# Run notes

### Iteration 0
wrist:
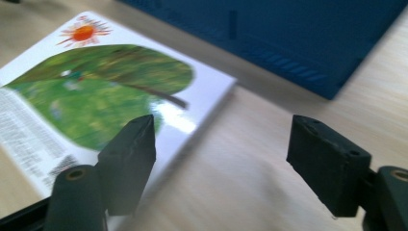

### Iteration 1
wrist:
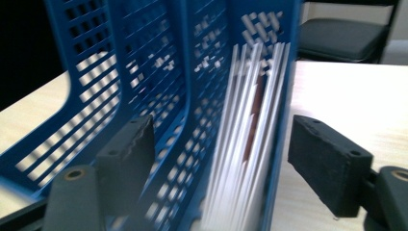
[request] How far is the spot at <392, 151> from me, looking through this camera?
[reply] ~0.243 metres
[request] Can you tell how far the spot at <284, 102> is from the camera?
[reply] ~0.155 metres
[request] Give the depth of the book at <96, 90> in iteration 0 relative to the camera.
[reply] ~0.159 metres
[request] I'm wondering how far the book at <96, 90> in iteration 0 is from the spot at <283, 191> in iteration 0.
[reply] ~0.147 metres
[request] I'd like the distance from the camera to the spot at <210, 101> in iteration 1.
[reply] ~0.239 metres
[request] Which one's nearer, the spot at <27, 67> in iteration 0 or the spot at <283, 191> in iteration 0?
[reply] the spot at <283, 191> in iteration 0
